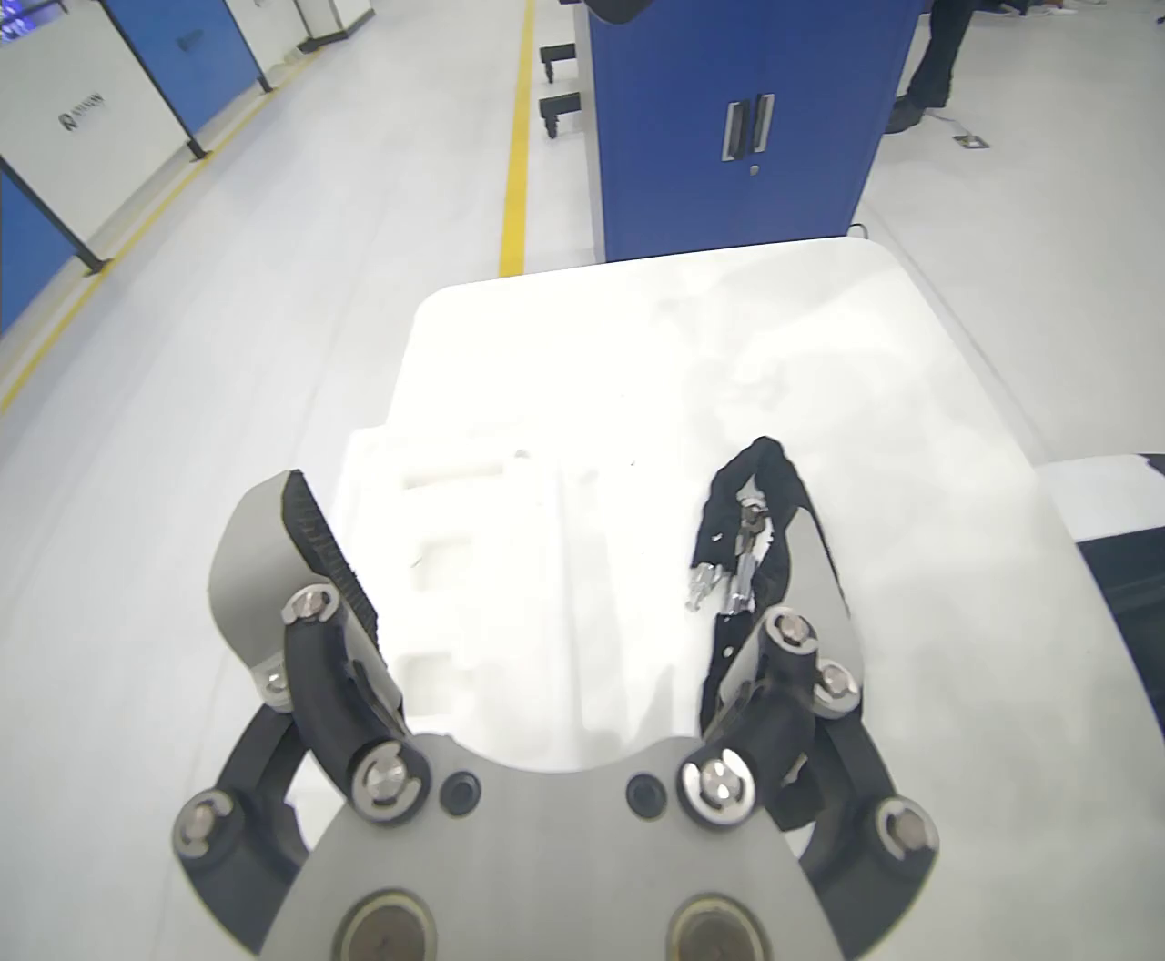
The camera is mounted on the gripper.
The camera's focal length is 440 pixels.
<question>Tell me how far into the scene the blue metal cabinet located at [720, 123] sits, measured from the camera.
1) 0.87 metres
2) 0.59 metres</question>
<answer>1</answer>
